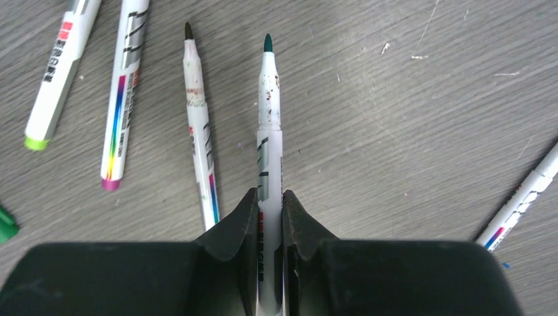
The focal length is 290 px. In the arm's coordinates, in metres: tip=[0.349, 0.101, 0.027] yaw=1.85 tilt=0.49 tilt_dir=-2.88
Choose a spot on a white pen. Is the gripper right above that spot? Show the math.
White pen: at (80, 14)
Where the gripper would land: (269, 196)
Error right in the picture ≈ -0.079 m
Error up in the picture ≈ 0.086 m
Picture right, in the arm's axes = (cos(yaw), sin(yaw)) = (cos(1.85), sin(1.85)) = (-0.276, 0.961)
Picture up, in the arm's axes = (-sin(yaw), cos(yaw)) = (-0.961, -0.276)
Move = error right · picture right + error up · picture up = -0.079 · (-0.276, 0.961) + 0.086 · (-0.961, -0.276) = (-0.061, -0.100) m
New position = tip + move = (0.349, 0.101) + (-0.061, -0.100) = (0.288, 0.001) m
Distance to move = √((-0.061)² + (-0.100)²) = 0.117 m
Lined up (within 0.02 m)? 0.117 ≥ 0.02, so no
